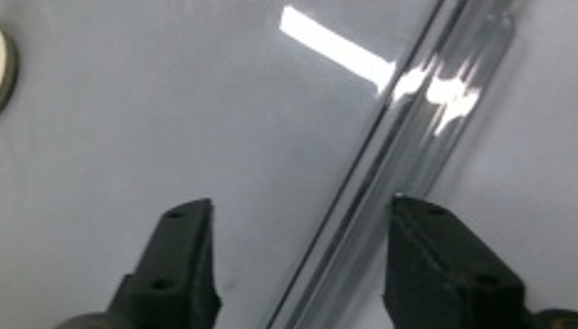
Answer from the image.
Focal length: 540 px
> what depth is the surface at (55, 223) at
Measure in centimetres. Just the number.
15.2
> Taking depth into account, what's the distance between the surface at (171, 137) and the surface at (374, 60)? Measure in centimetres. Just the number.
5.5
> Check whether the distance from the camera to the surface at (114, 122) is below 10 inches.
Yep.
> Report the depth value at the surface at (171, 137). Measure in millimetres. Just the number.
139
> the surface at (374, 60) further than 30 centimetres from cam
Nope.
